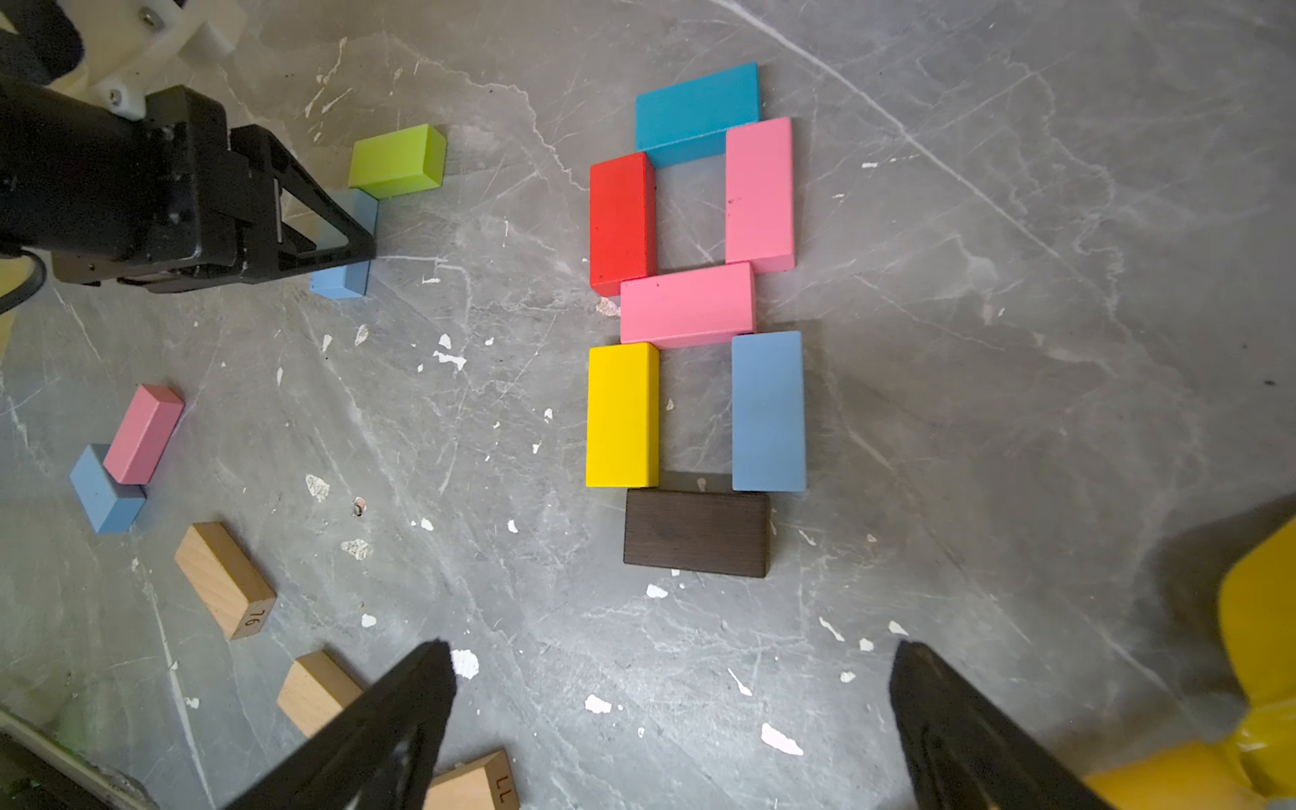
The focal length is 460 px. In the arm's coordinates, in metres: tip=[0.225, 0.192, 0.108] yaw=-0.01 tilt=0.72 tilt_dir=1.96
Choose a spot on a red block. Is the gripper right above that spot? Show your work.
Red block: at (623, 181)
Going straight down, the gripper lands at: (743, 586)
Error right in the picture ≈ -0.050 m
Error up in the picture ≈ 0.172 m
Picture right, in the arm's axes = (cos(yaw), sin(yaw)) = (cos(-0.01), sin(-0.01)) = (1.000, -0.010)
Picture up, in the arm's axes = (-sin(yaw), cos(yaw)) = (0.010, 1.000)
Move = error right × picture right + error up × picture up = -0.050 × (1.000, -0.010) + 0.172 × (0.010, 1.000) = (-0.048, 0.172) m
Goal = tip + move = (0.225, 0.192) + (-0.048, 0.172) = (0.177, 0.364) m
Length of the move = √((-0.048)² + 0.172²) = 0.179 m
Lined up (within 0.02 m)? 0.179 ≥ 0.02, so no
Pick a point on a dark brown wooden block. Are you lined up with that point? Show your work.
Dark brown wooden block: at (686, 530)
Going straight down, the gripper lands at: (743, 586)
Error right in the picture ≈ -0.020 m
Error up in the picture ≈ 0.021 m
Picture right, in the arm's axes = (cos(yaw), sin(yaw)) = (cos(-0.01), sin(-0.01)) = (1.000, -0.010)
Picture up, in the arm's axes = (-sin(yaw), cos(yaw)) = (0.010, 1.000)
Move = error right × picture right + error up × picture up = -0.020 × (1.000, -0.010) + 0.021 × (0.010, 1.000) = (-0.020, 0.021) m
Goal = tip + move = (0.225, 0.192) + (-0.020, 0.021) = (0.205, 0.213) m
Length of the move = √((-0.020)² + 0.021²) = 0.029 m
Lined up (within 0.02 m)? 0.029 ≥ 0.02, so no
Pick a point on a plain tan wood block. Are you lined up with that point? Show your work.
Plain tan wood block: at (227, 580)
Going straight down, the gripper lands at: (743, 586)
Error right in the picture ≈ -0.294 m
Error up in the picture ≈ -0.012 m
Picture right, in the arm's axes = (cos(yaw), sin(yaw)) = (cos(-0.01), sin(-0.01)) = (1.000, -0.010)
Picture up, in the arm's axes = (-sin(yaw), cos(yaw)) = (0.010, 1.000)
Move = error right × picture right + error up × picture up = -0.294 × (1.000, -0.010) + (-0.012) × (0.010, 1.000) = (-0.294, -0.009) m
Goal = tip + move = (0.225, 0.192) + (-0.294, -0.009) = (-0.069, 0.183) m
Length of the move = √((-0.294)² + (-0.009)²) = 0.294 m
Lined up (within 0.02 m)? 0.294 ≥ 0.02, so no
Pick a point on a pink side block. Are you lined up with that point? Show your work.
Pink side block: at (758, 147)
Going straight down, the gripper lands at: (743, 586)
Error right in the picture ≈ 0.014 m
Error up in the picture ≈ 0.174 m
Picture right, in the arm's axes = (cos(yaw), sin(yaw)) = (cos(-0.01), sin(-0.01)) = (1.000, -0.010)
Picture up, in the arm's axes = (-sin(yaw), cos(yaw)) = (0.010, 1.000)
Move = error right × picture right + error up × picture up = 0.014 × (1.000, -0.010) + 0.174 × (0.010, 1.000) = (0.016, 0.174) m
Goal = tip + move = (0.225, 0.192) + (0.016, 0.174) = (0.241, 0.366) m
Length of the move = √(0.016² + 0.174²) = 0.175 m
Lined up (within 0.02 m)? 0.175 ≥ 0.02, so no
